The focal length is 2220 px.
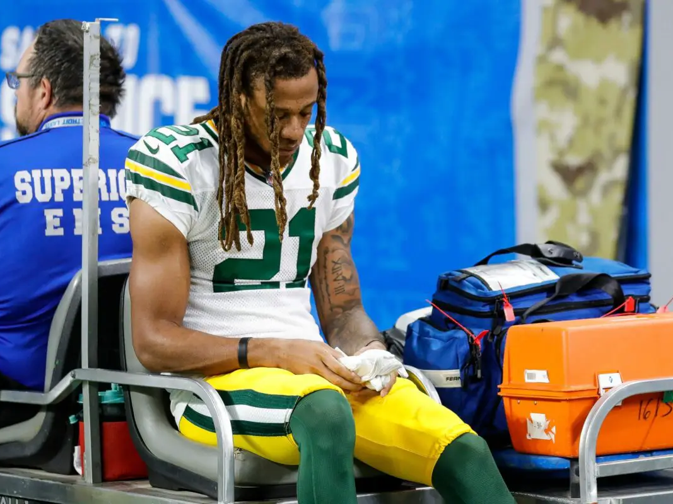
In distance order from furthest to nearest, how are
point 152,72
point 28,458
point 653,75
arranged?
1. point 653,75
2. point 152,72
3. point 28,458

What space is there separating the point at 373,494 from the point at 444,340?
3.27 feet

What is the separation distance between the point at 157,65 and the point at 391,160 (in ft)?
3.85

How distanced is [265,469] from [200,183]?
726 millimetres

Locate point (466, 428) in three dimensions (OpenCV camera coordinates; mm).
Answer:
(270, 366, 4602)

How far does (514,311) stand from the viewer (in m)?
5.56

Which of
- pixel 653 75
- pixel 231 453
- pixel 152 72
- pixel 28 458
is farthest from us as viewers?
pixel 653 75

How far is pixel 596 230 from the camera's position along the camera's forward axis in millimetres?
9775

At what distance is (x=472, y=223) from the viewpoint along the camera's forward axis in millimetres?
9196

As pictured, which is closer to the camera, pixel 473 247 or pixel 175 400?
pixel 175 400

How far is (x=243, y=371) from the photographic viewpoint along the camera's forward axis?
4797 millimetres

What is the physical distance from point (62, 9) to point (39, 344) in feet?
7.87

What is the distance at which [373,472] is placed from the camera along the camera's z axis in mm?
4942

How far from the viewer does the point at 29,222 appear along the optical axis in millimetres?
5823

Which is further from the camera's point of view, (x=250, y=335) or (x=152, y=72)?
(x=152, y=72)

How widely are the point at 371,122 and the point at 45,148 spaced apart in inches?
121

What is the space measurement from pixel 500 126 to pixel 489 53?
1.02 feet

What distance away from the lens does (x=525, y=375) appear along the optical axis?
16.7 ft

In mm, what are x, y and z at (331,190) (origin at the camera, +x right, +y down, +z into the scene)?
(-12, -152, 5473)

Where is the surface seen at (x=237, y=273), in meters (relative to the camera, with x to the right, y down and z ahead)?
(-0.23, 0.05, 5.13)

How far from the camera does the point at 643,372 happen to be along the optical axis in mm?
5056

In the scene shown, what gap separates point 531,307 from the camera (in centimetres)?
556

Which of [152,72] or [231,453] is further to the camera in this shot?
[152,72]
